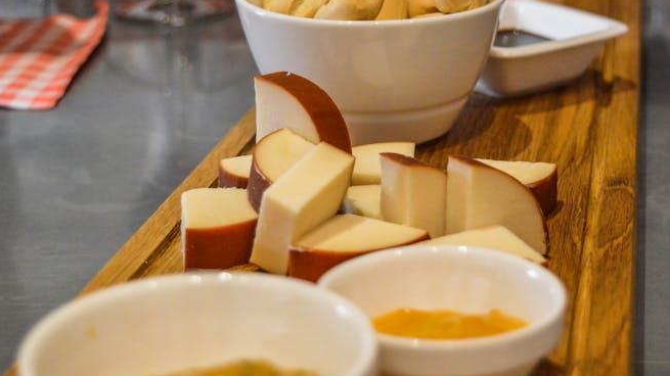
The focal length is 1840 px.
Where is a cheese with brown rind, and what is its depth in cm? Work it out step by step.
Location: (346, 243)
Edge pixels: (289, 259), (423, 230)
Size in pixels = √((423 - 289)² + (259 - 230)²) = 137 px
Real size ≈ 5.2 cm
Distance = focal length × real size / size in pixels = 1840 × 5.2 / 137 = 69.8 cm
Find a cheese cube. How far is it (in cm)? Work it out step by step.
Location: (300, 203)
Edge pixels: (255, 264), (340, 150)
Size in pixels = √((340 - 255)² + (264 - 150)²) = 142 px
Real size ≈ 5.4 cm
Distance = focal length × real size / size in pixels = 1840 × 5.4 / 142 = 70.0 cm
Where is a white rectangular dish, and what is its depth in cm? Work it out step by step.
Location: (545, 53)
Edge pixels: (476, 85), (613, 18)
Size in pixels = √((613 - 476)² + (85 - 18)²) = 153 px
Real size ≈ 7.9 cm
Distance = focal length × real size / size in pixels = 1840 × 7.9 / 153 = 95.0 cm
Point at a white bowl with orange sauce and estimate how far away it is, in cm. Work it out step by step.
Location: (463, 293)
Edge pixels: (318, 283), (555, 342)
Size in pixels = √((555 - 318)² + (342 - 283)²) = 244 px
Real size ≈ 8.4 cm
Distance = focal length × real size / size in pixels = 1840 × 8.4 / 244 = 63.3 cm
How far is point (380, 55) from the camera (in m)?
0.835
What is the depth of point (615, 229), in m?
0.763
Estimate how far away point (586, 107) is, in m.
0.940
